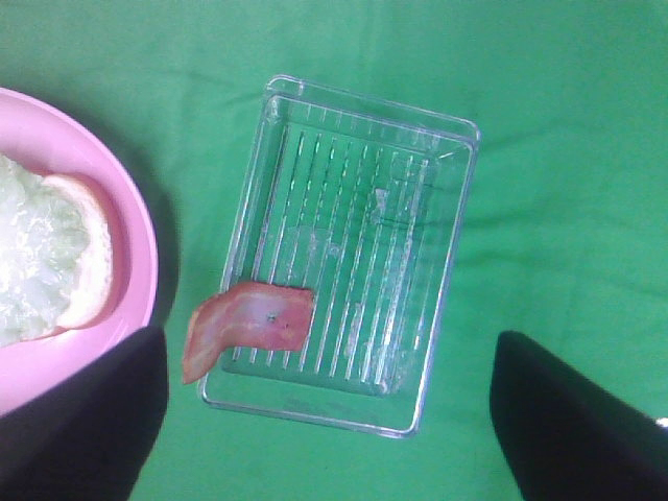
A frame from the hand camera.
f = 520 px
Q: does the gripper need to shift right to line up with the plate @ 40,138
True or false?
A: false
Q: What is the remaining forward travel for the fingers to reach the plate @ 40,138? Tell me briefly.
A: Depth-wise, along the approach, the plate @ 40,138 lies in front of the fingers by 8.3 in.
